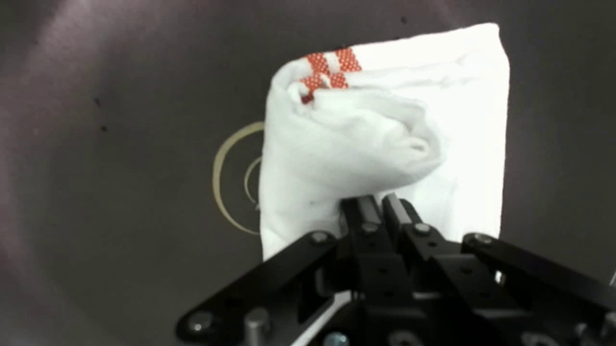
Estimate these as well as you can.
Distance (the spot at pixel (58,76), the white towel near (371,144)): 131 mm
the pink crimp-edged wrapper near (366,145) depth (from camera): No pink crimp-edged wrapper visible
